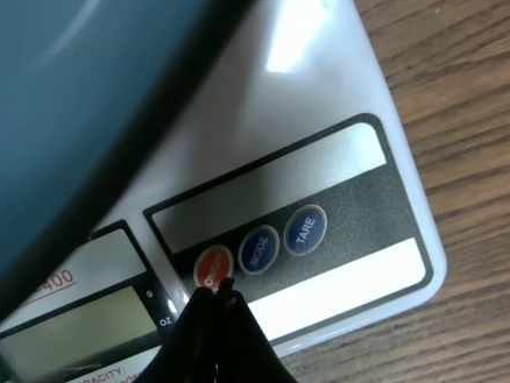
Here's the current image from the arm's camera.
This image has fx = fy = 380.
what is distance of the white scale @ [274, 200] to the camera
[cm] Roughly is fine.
10cm
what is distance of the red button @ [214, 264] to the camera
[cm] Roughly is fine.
11cm
